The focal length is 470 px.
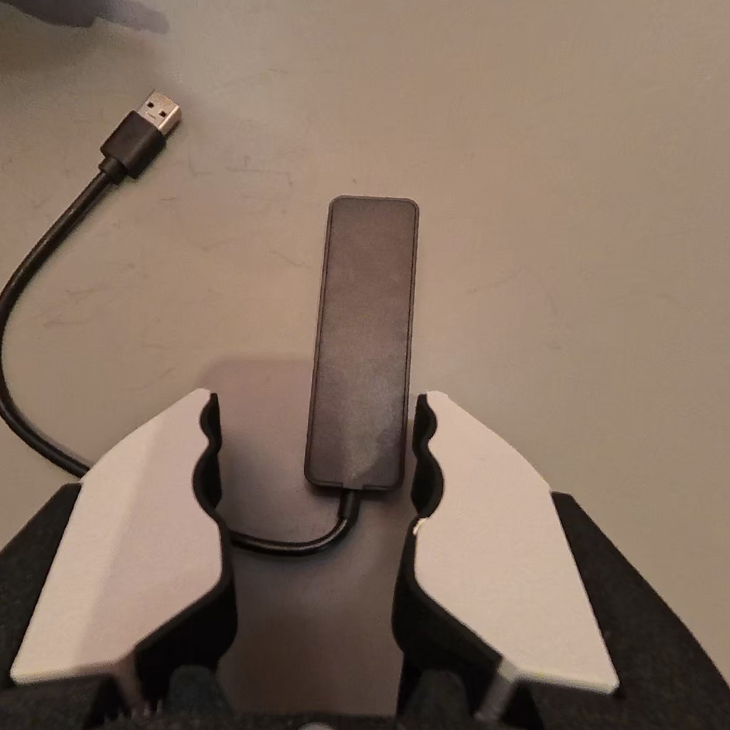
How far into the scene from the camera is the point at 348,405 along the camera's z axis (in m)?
0.15

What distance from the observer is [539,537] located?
8.1cm

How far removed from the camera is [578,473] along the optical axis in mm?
156

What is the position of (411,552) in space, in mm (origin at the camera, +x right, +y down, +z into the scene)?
(8, 32, 75)

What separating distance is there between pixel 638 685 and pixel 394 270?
5.19 inches

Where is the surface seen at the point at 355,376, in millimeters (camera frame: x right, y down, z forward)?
(-4, 6, 154)

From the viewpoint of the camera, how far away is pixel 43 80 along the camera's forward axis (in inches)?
7.79

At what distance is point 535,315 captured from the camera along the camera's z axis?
0.569 ft

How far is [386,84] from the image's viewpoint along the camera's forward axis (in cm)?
20.2

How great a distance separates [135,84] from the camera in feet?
0.65

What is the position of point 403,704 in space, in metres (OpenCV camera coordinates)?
(0.012, 0.103, 0.130)

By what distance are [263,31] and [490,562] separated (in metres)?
0.22

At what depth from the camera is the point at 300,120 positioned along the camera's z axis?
196 mm

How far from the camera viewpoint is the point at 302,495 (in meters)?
0.15
